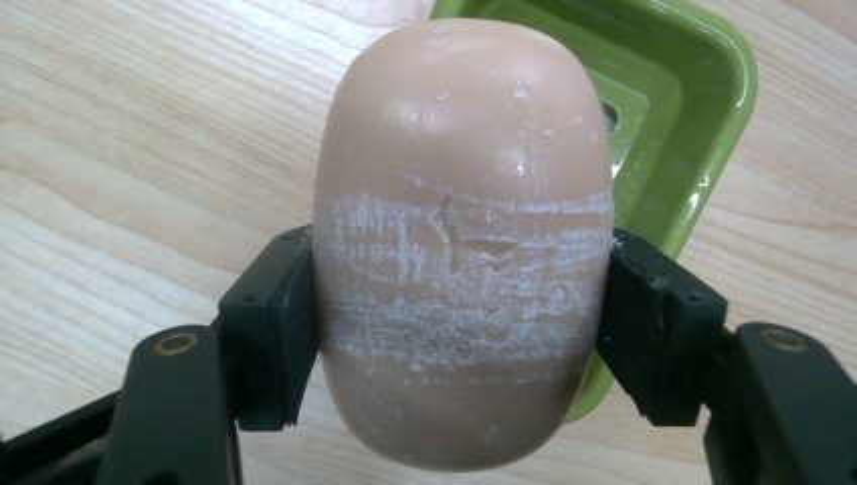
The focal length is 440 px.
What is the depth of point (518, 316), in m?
0.08
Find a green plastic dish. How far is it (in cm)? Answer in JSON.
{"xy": [665, 55], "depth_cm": 13.6}
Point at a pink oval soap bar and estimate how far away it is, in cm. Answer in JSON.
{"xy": [461, 217], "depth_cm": 7.2}
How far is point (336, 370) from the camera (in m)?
0.09
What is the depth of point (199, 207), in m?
0.16
